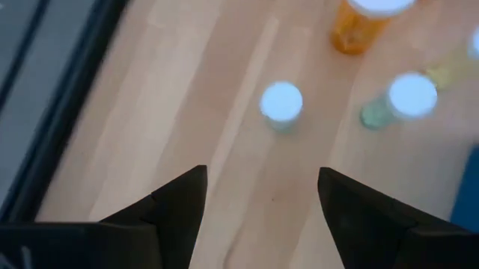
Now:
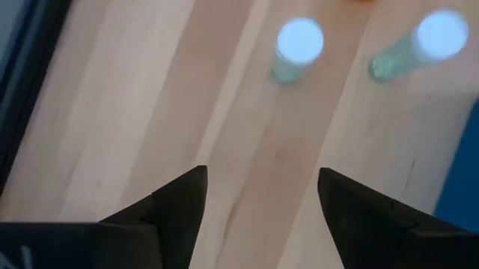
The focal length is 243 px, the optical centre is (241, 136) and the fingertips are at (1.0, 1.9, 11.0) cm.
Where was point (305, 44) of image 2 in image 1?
[286, 103]
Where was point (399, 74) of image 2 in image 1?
[390, 122]
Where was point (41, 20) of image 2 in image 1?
[78, 78]
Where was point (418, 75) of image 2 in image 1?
[410, 123]
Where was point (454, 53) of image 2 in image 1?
[428, 109]
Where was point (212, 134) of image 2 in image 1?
[214, 174]
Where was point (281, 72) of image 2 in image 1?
[272, 123]
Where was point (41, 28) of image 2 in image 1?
[77, 83]
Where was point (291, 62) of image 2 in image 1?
[275, 119]
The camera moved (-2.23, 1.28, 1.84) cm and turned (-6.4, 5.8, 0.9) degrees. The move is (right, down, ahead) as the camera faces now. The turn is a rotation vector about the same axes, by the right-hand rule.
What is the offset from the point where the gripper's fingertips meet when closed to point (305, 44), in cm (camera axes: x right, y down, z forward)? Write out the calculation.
In image 1: (286, 103)
Lens distortion: small
Without the rotation = (286, 103) rotated by (6.4, -5.8, -0.9) degrees = (261, 75)
Disparity in x = 261 - 305 = -44 px
Pixels from centre = 261 - 241 = 20 px
Depth = (focal length * move right - pixels from centre * move ahead) / disparity = (243 * (-2.23) - 20 * 1.84) / (-44) = (-541.89 - 36.8) / (-44) = -578.69 / (-44) = 13.2 cm
Right of the camera = (x - centre x) * depth / focal length = (305 - 241) * 13.2 / 243 = 3.5 cm
Down from the camera = (y - centre y) * depth / focal length = (44 - 136) * 13.2 / 243 = -5.0 cm
From the fingertips = (right, down, depth) - fingertips = (3.5, -5.0, 13.2) - (1.0, 1.9, 11.0) = (2.5, -6.9, 2.2) cm
Between the fingers? no
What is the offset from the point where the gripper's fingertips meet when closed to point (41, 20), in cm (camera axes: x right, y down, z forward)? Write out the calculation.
In image 1: (78, 78)
Lens distortion: small
Without the rotation = (78, 78) rotated by (6.4, -5.8, -0.9) degrees = (32, 45)
Disparity in y = 45 - 20 = 25 px
Pixels from centre = 45 - 136 = -91 px
Depth = (focal length * move down - pixels from centre * move ahead) / disparity = (243 * 1.28 - (-91) * 1.84) / 25 = (311.04 - (-167.44)) / 25 = 478.48 / 25 = 19.1 cm
Right of the camera ≈ -15.9 cm
Down from the camera ≈ -9.3 cm
From the fingertips = (right, down, depth) - fingertips = (-15.9, -9.3, 19.1) - (1.0, 1.9, 11.0) = (-16.9, -11.2, 8.1) cm
Between the fingers? no
